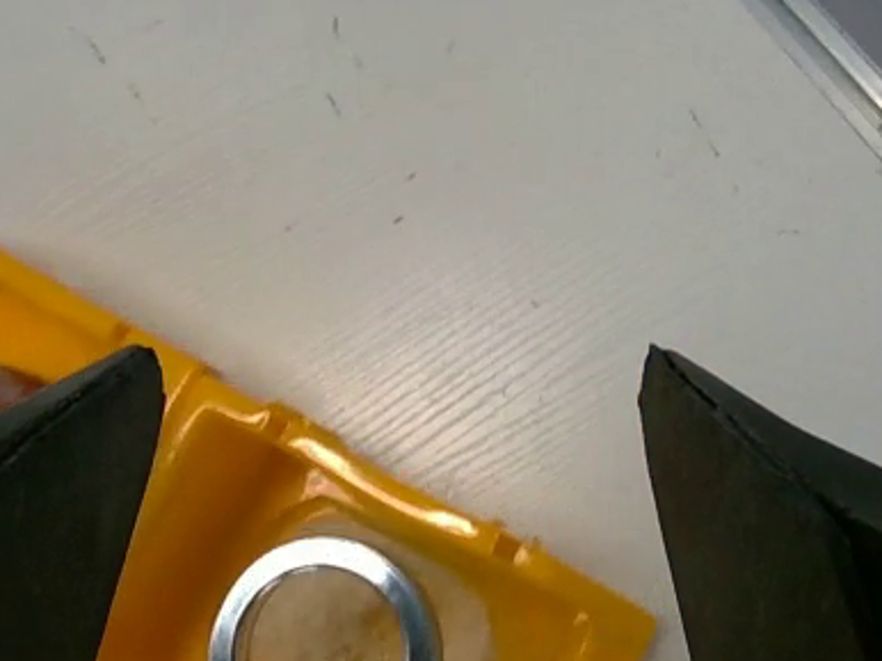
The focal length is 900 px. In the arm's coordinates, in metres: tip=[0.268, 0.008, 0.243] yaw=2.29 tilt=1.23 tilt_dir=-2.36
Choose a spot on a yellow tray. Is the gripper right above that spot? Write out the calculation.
Yellow tray: at (245, 467)
Where the gripper would land: (513, 494)
Error right in the image ≈ -0.105 m
Error up in the image ≈ 0.009 m
Image right, in the arm's axes = (cos(yaw), sin(yaw)) = (cos(2.29), sin(2.29)) = (-0.659, 0.752)
Image up, in the arm's axes = (-sin(yaw), cos(yaw)) = (-0.752, -0.659)
Move = error right · image right + error up · image up = -0.105 · (-0.659, 0.752) + 0.009 · (-0.752, -0.659) = (0.062, -0.085) m
Target = tip + move = (0.268, 0.008) + (0.062, -0.085) = (0.330, -0.077) m
Length of the move = √(0.062² + (-0.085)²) = 0.105 m
Lined up (within 0.02 m)? 0.105 ≥ 0.02, so no
